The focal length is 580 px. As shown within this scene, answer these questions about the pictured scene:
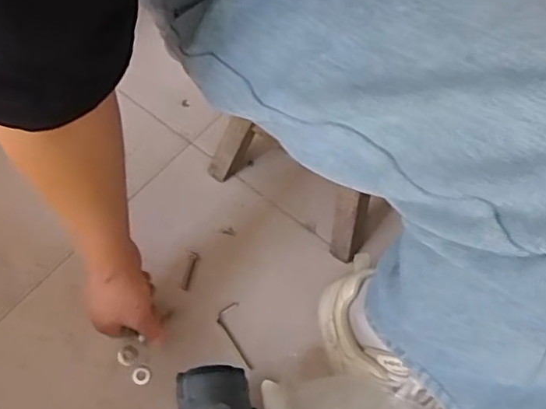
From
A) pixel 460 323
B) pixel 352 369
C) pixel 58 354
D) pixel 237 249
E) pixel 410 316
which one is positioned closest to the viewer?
pixel 460 323

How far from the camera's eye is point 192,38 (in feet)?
1.19

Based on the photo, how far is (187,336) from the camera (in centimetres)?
62.9

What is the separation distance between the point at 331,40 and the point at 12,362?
0.51 metres

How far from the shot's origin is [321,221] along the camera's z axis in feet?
2.29

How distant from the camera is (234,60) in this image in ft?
1.13

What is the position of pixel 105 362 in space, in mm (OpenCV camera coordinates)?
(-185, 175, 617)

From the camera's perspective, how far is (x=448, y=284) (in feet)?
0.96

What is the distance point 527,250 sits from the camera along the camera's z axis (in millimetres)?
230

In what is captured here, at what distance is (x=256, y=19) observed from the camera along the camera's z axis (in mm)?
324

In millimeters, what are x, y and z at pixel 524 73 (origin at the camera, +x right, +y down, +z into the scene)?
(92, -48, 226)

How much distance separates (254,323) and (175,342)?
0.09 m

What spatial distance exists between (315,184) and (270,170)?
0.06 metres

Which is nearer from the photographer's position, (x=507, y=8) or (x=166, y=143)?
(x=507, y=8)

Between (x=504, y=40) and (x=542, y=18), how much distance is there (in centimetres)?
1.4

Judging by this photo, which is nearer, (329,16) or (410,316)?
(329,16)

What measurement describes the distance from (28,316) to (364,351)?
1.222 ft

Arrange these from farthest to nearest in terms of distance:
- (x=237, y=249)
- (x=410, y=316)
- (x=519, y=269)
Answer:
(x=237, y=249) → (x=410, y=316) → (x=519, y=269)

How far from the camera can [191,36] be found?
0.36 m

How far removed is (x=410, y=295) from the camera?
1.068ft

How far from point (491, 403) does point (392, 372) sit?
0.415 feet

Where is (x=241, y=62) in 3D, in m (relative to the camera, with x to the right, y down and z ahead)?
(-0.019, -0.081, 0.341)

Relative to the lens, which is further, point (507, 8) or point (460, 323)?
point (460, 323)
